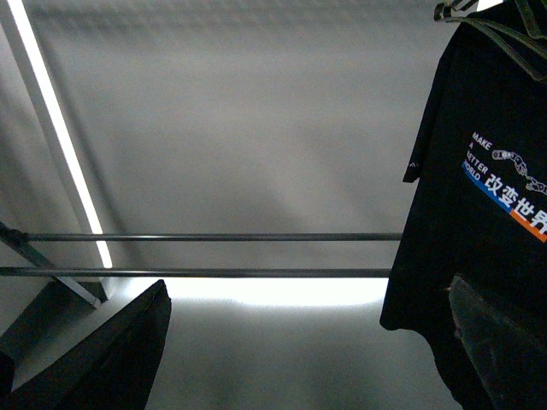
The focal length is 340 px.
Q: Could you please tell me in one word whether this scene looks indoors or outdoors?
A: Indoors
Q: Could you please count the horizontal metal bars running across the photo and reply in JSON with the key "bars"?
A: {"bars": 2}
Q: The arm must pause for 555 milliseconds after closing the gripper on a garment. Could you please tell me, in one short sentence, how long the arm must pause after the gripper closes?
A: The arm must pause for 555 milliseconds.
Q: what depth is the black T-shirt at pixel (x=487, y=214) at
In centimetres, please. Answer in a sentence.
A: The picture puts the black T-shirt at pixel (x=487, y=214) at a depth of 57 cm.
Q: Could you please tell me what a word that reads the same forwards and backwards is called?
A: A palindrome
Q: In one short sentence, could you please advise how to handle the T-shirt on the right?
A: Please grip the fabric gently and lift it slowly so that it doesn't snag or stretch.
